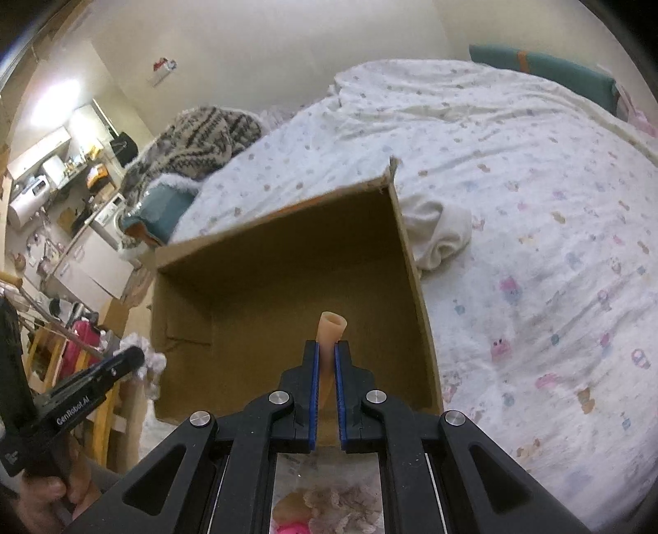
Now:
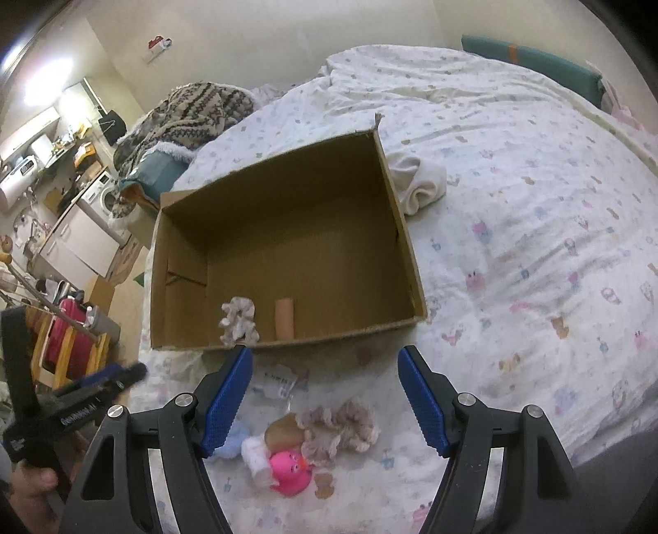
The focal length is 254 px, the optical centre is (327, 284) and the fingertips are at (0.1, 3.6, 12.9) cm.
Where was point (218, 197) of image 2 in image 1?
[220, 254]
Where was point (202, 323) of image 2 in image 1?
[209, 387]
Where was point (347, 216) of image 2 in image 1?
[361, 277]
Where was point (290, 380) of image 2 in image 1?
[299, 459]
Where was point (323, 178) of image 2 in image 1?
[332, 235]
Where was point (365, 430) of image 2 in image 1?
[372, 515]
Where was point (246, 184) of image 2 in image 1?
[250, 240]
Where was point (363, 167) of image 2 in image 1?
[378, 223]
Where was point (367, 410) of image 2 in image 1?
[375, 498]
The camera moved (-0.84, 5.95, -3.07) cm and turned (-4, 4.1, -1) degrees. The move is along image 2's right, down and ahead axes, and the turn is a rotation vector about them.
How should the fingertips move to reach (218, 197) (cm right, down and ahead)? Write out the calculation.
Match in image 1: (220, 254)
Lens distortion: too large to triangulate
Depth by eye ≈ 28.0 cm
Right of the camera ≈ -13.4 cm
Down from the camera ≈ -10.8 cm
From the fingertips = (right, down, depth) − fingertips = (-13.4, -10.8, 28.0) − (0.1, 3.6, 12.9) = (-13.5, -14.4, 15.1) cm
Between the fingers? no
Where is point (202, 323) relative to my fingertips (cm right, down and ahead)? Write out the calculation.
Match in image 1: (209, 387)
Lens distortion: too large to triangulate
Depth by eye ≈ 32.6 cm
Right of the camera ≈ -17.7 cm
Down from the camera ≈ 5.5 cm
From the fingertips = (right, down, depth) − fingertips = (-17.7, 5.5, 32.6) − (0.1, 3.6, 12.9) = (-17.8, 1.9, 19.7) cm
Between the fingers? no
